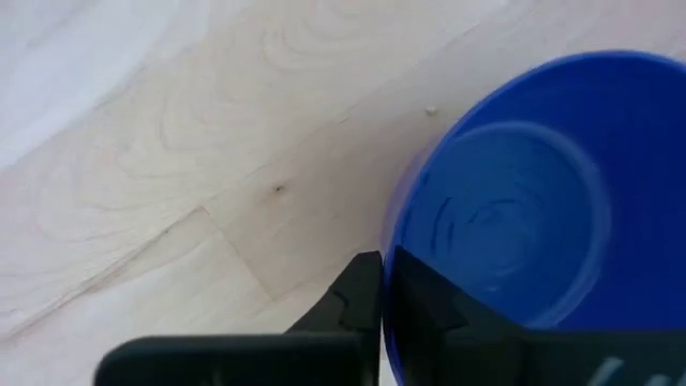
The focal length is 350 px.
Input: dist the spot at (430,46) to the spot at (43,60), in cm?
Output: 13.9 cm
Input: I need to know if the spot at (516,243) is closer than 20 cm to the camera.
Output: yes
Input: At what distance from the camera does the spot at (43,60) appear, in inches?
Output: 4.8 in
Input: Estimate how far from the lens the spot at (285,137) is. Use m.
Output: 0.132 m
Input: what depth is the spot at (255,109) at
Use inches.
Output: 5.1 in
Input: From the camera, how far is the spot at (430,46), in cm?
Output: 12.9 cm
